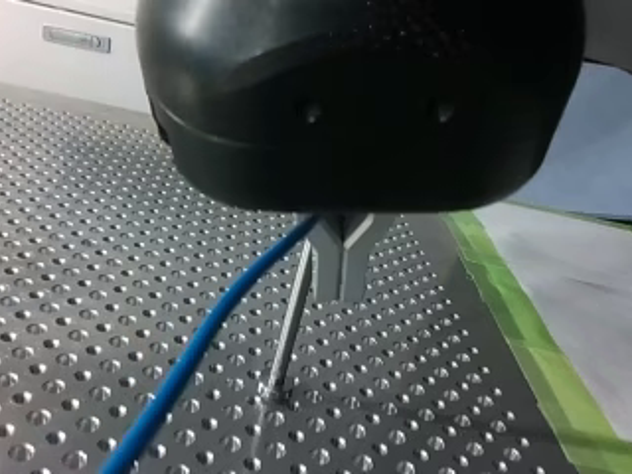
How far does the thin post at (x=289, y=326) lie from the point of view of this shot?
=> 10.9 inches
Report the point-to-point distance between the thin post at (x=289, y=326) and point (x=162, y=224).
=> 7.6 inches
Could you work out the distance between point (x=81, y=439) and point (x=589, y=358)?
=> 13.2 inches
